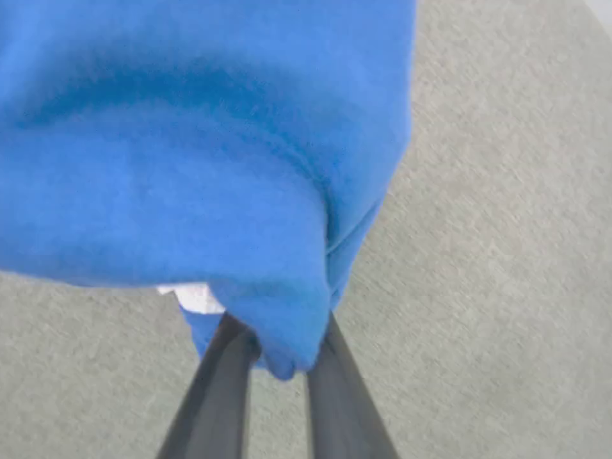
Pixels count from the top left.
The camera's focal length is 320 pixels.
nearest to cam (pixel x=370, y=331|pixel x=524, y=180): pixel x=370, y=331
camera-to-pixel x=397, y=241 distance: 6.5 inches
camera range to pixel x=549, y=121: 8.0 inches
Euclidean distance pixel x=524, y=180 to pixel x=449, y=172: 2.1 inches
